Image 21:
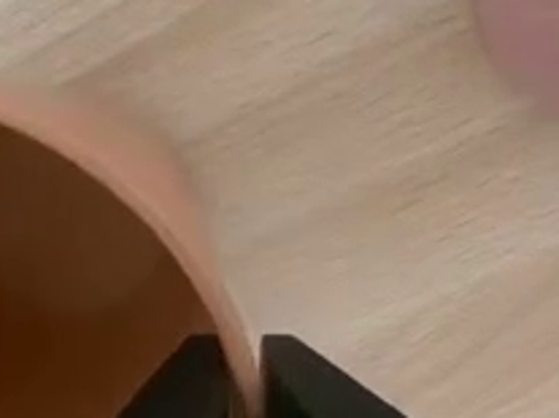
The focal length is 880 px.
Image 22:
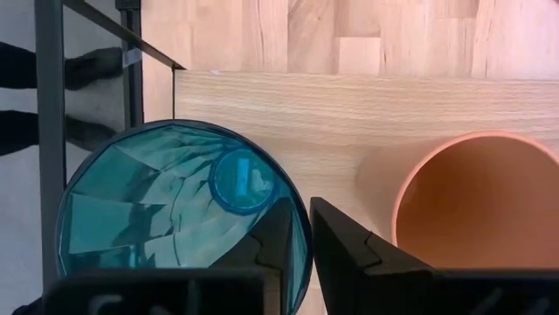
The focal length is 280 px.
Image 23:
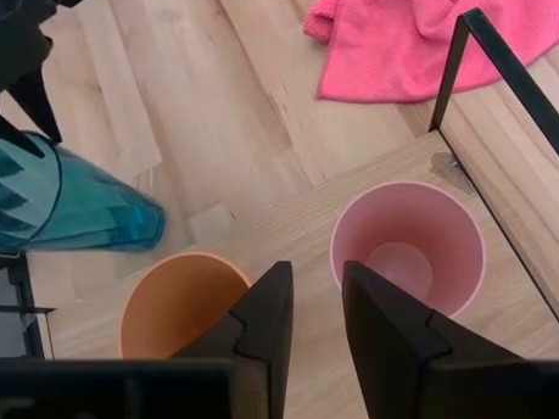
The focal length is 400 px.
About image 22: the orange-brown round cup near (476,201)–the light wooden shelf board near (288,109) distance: 15.4cm
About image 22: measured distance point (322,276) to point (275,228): 2.5cm
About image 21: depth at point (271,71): 20.9cm
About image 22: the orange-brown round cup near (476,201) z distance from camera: 18.5cm
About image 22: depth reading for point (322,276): 8.8cm
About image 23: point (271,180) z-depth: 40.9cm
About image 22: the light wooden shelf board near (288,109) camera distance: 24.7cm
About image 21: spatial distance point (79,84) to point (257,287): 6.6cm
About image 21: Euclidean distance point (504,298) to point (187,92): 9.2cm
